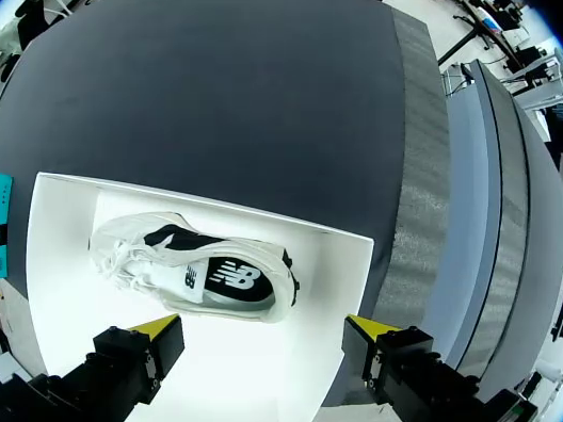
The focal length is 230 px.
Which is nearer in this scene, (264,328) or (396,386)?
(396,386)

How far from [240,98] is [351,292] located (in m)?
0.305

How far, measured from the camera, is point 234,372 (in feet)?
0.931

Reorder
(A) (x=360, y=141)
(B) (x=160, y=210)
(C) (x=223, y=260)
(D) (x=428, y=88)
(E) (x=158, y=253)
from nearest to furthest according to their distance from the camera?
(E) (x=158, y=253) < (C) (x=223, y=260) < (B) (x=160, y=210) < (A) (x=360, y=141) < (D) (x=428, y=88)

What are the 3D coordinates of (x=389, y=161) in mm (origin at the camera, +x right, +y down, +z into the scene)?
(176, -83, 331)

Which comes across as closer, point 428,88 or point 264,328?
point 264,328

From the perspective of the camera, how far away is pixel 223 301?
249mm

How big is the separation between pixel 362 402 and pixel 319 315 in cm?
28.9

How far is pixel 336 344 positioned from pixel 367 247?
0.312 ft

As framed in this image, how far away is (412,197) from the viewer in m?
0.332

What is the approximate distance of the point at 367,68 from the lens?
0.341 meters

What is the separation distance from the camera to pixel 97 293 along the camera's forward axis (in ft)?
0.885

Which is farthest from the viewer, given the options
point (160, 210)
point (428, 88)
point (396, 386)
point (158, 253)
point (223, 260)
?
point (428, 88)

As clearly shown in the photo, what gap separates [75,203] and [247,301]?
29.4 cm

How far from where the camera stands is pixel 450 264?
1.115 ft

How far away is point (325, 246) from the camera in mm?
292

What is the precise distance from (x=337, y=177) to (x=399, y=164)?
11.8 cm

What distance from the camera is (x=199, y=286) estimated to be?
8.33 inches

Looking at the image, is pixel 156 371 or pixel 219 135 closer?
pixel 156 371

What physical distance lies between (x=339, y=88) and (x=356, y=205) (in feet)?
0.647

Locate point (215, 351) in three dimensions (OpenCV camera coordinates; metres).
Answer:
(-0.098, 0.213, 0.284)

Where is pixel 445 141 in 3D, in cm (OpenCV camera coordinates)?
(33.2, -15.0, 35.2)

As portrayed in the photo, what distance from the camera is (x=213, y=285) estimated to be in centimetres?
25.4
